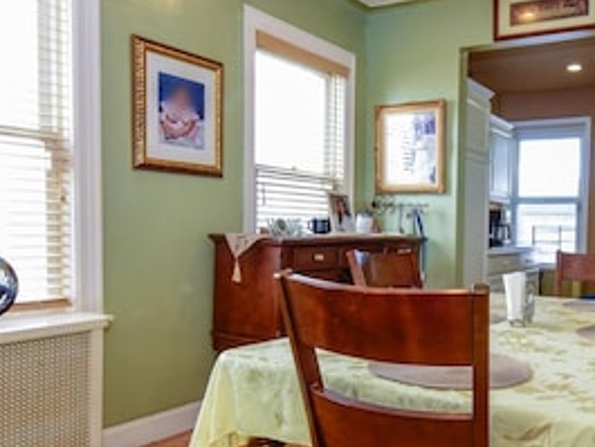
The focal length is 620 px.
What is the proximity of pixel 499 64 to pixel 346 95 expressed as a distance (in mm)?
1796

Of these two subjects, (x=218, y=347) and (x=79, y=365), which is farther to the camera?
(x=218, y=347)

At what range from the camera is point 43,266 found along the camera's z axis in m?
2.70

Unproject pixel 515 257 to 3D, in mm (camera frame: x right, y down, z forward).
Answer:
(1861, 285, 5024)

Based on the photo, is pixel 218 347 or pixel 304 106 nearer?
pixel 218 347

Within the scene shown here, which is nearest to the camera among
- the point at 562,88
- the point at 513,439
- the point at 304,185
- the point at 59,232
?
the point at 513,439

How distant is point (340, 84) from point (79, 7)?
1.72 meters

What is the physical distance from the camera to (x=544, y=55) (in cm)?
478

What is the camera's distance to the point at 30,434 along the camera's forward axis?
7.50 feet

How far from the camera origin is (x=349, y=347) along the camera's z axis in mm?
1002

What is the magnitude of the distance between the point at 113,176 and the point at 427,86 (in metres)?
2.07

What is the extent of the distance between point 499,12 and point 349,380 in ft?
10.3

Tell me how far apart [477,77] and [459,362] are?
17.0 feet

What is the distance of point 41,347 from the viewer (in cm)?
234

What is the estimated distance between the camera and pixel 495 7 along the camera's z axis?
3.73 metres

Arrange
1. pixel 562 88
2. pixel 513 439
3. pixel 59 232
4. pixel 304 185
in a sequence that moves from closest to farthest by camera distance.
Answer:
1. pixel 513 439
2. pixel 59 232
3. pixel 304 185
4. pixel 562 88

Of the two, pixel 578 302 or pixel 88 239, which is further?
pixel 88 239

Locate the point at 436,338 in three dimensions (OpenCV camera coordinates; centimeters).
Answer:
(21, 17, 90)

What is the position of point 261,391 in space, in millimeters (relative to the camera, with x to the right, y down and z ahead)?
(-69, 369, 1352)

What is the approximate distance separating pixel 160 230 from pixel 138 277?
24 cm

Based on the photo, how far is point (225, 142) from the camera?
10.9 ft

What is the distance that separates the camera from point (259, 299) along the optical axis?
3.03 meters

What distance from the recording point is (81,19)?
2801 millimetres
